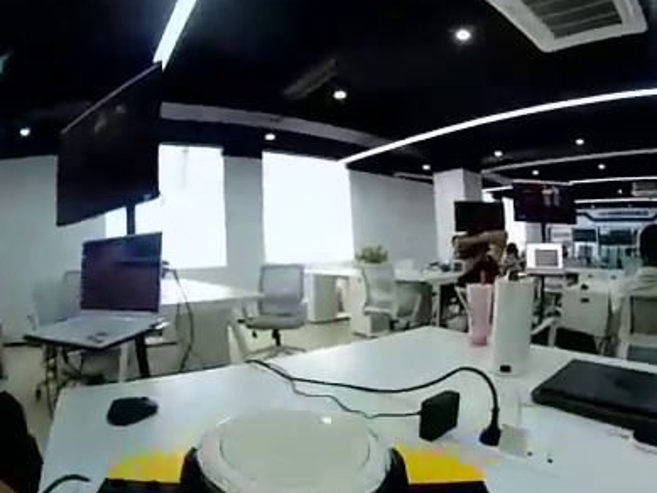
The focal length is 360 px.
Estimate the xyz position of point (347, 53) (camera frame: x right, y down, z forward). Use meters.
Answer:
(0.216, -1.841, 3.026)

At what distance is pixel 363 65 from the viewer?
3.253m

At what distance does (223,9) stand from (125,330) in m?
2.582

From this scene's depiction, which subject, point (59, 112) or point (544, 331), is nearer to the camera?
point (544, 331)

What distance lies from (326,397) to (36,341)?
75.2cm

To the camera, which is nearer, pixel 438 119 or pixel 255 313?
pixel 255 313

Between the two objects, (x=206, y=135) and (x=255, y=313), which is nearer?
(x=255, y=313)

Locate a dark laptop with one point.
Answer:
(627, 390)

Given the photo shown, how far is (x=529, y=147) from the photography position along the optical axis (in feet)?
15.955

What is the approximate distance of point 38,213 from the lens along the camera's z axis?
134.13 inches

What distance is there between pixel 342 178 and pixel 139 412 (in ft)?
19.197

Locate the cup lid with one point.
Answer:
(291, 480)

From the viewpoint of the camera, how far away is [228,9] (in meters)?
2.256

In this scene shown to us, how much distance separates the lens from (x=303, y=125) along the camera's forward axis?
14.934 ft

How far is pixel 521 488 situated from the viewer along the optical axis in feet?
1.005

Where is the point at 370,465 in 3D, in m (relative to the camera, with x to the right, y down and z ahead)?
(0.013, 0.061, 0.086)

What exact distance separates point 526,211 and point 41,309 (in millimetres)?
3628

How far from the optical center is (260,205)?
5.232 metres

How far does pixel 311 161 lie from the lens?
5.817 meters
